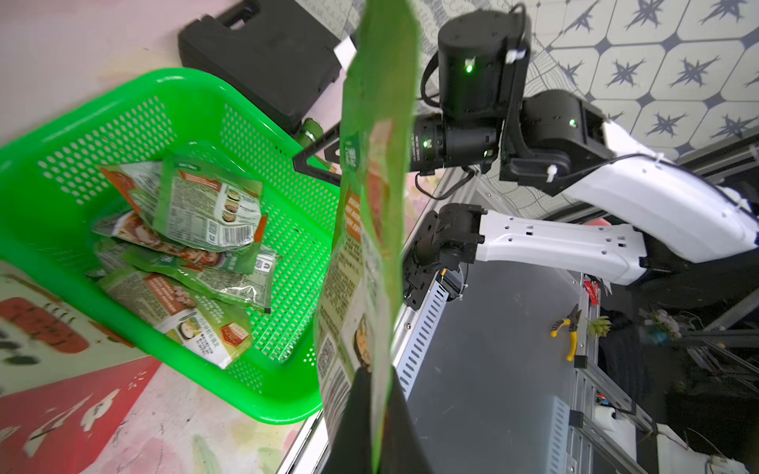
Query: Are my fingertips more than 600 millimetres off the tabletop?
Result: Nope
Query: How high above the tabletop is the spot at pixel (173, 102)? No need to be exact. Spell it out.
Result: Sixty-eight millimetres
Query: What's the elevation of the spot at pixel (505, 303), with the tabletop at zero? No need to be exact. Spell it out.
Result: Zero millimetres
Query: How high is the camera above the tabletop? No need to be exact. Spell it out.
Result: Four hundred nineteen millimetres
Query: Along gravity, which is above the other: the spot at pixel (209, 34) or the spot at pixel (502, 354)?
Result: The spot at pixel (209, 34)
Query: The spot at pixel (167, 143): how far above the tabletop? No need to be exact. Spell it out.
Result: Twenty-one millimetres
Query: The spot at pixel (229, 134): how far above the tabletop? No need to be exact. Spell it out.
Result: Forty-three millimetres
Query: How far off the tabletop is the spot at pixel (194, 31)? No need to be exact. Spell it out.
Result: Sixty-five millimetres
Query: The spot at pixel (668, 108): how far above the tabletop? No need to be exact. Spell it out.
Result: Three hundred twenty-six millimetres
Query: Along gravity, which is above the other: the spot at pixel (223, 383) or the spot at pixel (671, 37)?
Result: The spot at pixel (671, 37)
